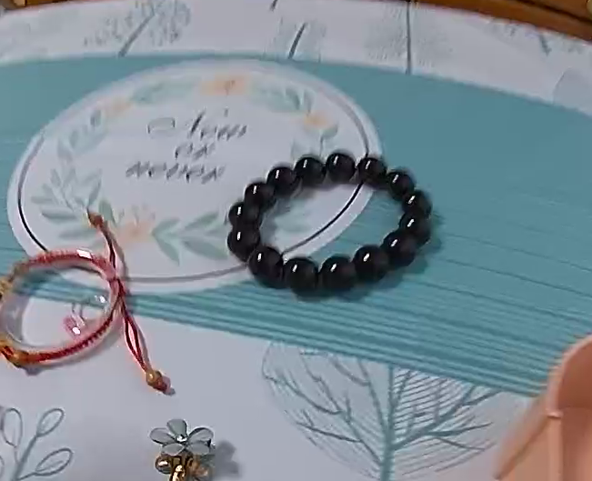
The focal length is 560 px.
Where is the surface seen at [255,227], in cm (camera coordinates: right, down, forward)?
(-1.7, -0.6, 24.6)

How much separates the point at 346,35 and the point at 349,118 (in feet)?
0.39

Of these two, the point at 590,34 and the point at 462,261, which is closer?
the point at 462,261

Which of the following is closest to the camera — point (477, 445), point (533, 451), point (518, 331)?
point (533, 451)

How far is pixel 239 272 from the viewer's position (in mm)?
241

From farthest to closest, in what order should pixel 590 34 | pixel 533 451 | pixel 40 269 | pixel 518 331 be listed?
pixel 590 34 → pixel 40 269 → pixel 518 331 → pixel 533 451

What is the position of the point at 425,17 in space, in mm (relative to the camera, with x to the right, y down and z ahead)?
(114, -191, 439)

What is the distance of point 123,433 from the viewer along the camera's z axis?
186 mm

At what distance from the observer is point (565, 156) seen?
310mm

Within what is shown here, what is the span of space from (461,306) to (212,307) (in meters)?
0.10

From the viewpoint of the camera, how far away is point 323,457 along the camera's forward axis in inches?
7.15

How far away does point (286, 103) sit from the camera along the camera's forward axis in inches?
13.23

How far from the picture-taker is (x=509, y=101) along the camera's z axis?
0.35 m

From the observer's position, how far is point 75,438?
18.4 cm

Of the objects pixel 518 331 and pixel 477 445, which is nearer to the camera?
pixel 477 445

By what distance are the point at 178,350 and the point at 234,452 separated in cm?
5.0

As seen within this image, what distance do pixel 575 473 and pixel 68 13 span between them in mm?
535

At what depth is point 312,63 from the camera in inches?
14.72

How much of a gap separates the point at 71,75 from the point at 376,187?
0.807ft

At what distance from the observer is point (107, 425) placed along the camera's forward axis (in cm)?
18.8

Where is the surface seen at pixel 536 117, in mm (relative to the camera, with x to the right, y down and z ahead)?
(159, -87, 338)

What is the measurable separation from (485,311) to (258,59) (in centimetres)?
24.0

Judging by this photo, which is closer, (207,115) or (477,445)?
(477,445)
